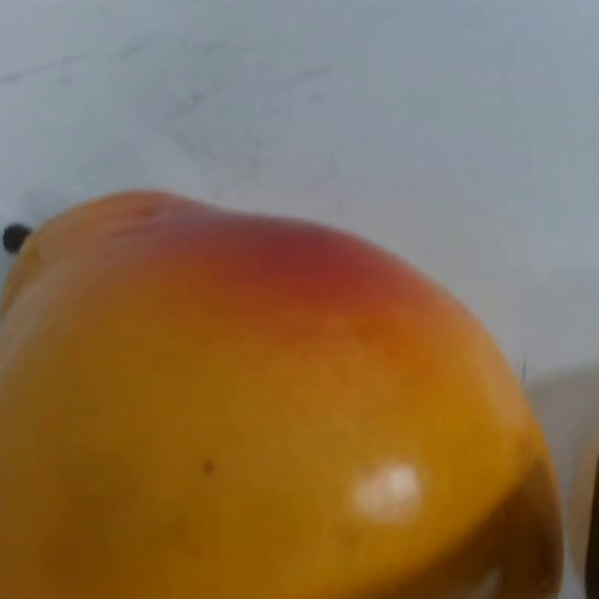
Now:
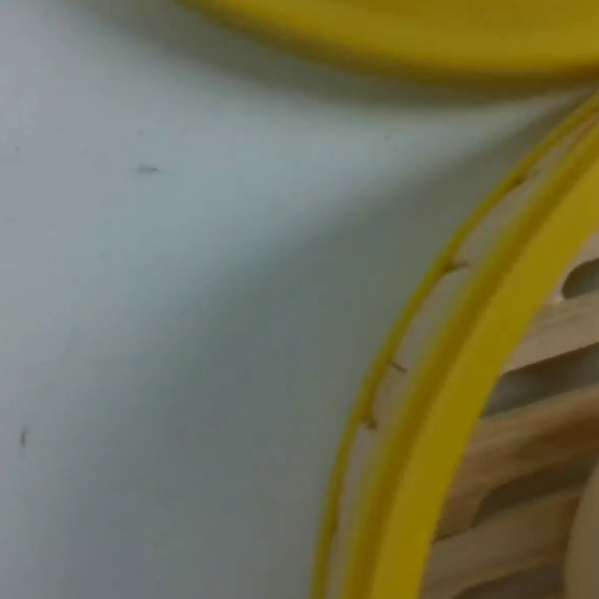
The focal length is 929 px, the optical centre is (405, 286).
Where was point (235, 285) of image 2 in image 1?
out of view
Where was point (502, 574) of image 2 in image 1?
out of view
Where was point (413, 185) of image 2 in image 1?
out of view
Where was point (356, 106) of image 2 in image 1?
out of view
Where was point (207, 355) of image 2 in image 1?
out of view
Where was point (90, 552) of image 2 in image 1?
out of view
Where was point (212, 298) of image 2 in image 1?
out of view
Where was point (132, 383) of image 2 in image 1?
out of view
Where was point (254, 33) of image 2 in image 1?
out of view
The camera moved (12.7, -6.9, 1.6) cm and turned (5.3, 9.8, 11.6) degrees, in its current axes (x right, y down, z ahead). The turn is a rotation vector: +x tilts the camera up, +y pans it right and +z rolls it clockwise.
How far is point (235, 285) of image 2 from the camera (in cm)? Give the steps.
Match in image 1: out of view, so can't triangulate
Depth by eye ~ 16.7 cm
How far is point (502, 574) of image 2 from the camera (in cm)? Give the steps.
Match in image 1: out of view, so can't triangulate
Depth by eye ~ 14.1 cm
